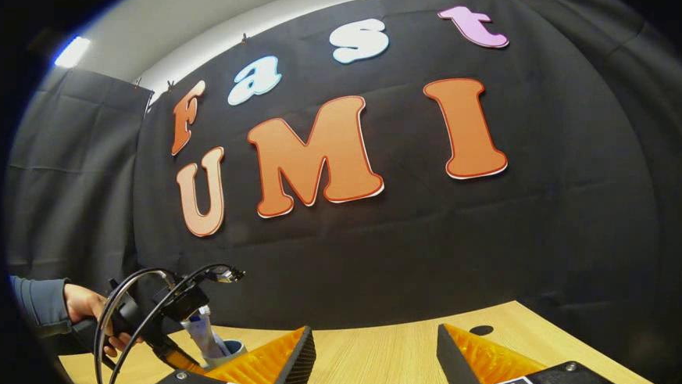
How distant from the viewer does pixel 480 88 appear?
51.1 cm

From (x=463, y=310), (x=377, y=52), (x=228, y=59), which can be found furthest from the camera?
(x=228, y=59)

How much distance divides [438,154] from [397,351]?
488mm

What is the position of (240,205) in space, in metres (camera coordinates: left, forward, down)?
(0.314, 0.737, 0.039)

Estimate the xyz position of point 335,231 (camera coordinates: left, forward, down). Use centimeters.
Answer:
(1.4, 61.4, 10.8)

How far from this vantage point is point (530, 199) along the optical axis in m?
0.447

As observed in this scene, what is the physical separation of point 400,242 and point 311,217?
0.237 m

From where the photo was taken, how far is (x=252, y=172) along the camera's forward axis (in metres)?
0.730

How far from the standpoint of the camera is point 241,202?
2.418ft

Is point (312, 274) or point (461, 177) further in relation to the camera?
point (312, 274)

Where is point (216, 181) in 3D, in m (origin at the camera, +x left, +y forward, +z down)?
(0.428, 0.791, -0.051)

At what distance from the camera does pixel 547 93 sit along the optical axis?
0.438 m

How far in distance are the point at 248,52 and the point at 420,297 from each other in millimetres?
1187

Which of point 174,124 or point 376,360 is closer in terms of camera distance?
point 376,360

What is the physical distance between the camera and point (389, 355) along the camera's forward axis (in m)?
0.374

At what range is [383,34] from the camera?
0.640 meters

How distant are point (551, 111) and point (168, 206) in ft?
4.536

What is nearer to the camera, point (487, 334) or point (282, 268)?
point (487, 334)

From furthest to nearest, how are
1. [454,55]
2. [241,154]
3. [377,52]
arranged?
[241,154] → [377,52] → [454,55]

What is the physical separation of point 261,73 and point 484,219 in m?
0.888

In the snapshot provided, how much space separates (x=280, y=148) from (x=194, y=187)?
423mm

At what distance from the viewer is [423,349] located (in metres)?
0.369

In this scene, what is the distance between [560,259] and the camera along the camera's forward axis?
1.306 feet
